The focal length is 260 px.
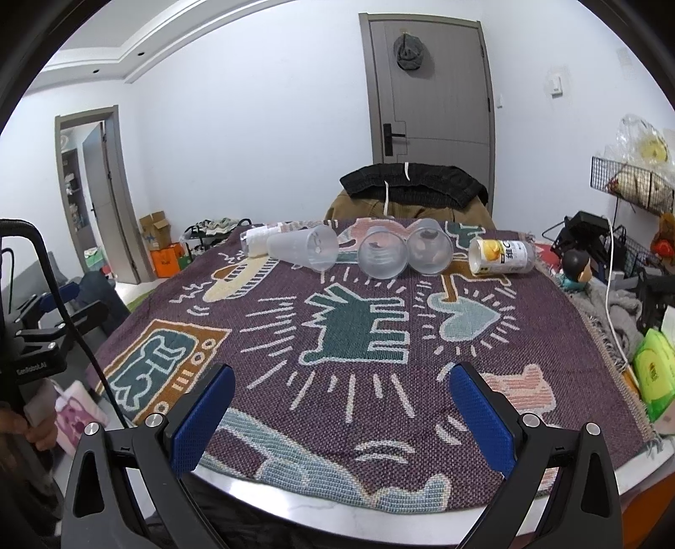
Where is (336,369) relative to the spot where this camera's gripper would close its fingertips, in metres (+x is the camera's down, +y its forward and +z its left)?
(0.052, 0.154, 0.007)

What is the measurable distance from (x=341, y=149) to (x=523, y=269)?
1.62 m

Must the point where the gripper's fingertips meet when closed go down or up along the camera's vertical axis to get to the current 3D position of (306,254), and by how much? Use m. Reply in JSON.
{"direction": "up", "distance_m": 0.100}

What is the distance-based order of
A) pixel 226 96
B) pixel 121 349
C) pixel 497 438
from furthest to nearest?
pixel 226 96
pixel 121 349
pixel 497 438

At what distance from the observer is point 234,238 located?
0.67m

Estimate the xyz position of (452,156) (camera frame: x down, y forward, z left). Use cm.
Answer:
(-93.9, 152.8, -77.2)

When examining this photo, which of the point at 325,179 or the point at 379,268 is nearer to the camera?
the point at 379,268

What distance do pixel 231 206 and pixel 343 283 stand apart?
6.466ft

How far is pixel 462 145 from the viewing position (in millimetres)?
1469

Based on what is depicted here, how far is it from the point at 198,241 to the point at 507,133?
256.9 cm

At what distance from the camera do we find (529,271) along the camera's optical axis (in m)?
0.40

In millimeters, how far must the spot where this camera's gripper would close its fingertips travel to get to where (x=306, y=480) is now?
131

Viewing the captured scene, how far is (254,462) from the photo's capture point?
7.27 inches

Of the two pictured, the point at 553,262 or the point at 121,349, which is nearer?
the point at 121,349

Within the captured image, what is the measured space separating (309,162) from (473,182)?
54.94 inches

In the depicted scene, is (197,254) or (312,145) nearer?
(312,145)

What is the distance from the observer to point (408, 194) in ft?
2.60

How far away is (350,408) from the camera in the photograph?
0.24m

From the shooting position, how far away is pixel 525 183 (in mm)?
1089

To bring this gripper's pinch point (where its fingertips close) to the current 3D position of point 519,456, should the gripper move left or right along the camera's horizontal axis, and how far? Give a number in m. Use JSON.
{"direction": "right", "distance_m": 0.048}

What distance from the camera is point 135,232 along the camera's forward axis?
2086 mm

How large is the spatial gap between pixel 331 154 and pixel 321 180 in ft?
0.72

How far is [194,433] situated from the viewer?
2.66 inches

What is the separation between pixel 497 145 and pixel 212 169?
2243 mm

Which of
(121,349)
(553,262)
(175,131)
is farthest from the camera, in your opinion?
(175,131)

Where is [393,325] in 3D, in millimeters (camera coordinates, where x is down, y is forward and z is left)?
(46, 341, -69)

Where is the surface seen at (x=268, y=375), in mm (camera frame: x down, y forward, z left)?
(98, 281, 85)
